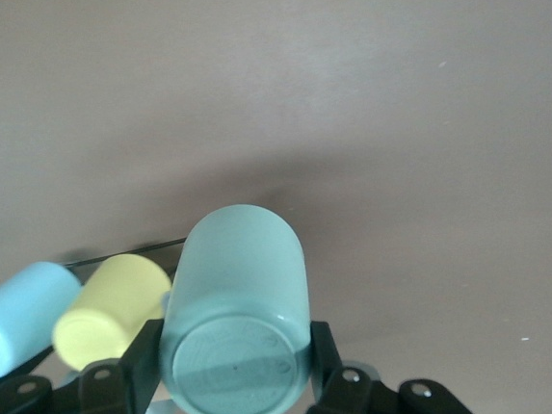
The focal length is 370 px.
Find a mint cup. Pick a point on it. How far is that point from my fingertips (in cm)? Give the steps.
Where the fingertips would meet: pixel (239, 339), depth ~ 16.4 cm
Mint cup: pixel (239, 289), depth ~ 13.5 cm
Forward = object depth - fingertip depth = 13.5 - 16.4 = -2.9 cm
Right of the fingertips ~ 0.2 cm
Down from the fingertips ~ -2.9 cm
Total distance = sqrt(forward**2 + right**2 + down**2) = sqrt((-2.9)**2 + 0.2**2 + (-2.9)**2) = 4.1 cm
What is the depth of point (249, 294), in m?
0.133
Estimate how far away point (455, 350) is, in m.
0.432
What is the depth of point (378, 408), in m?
0.105
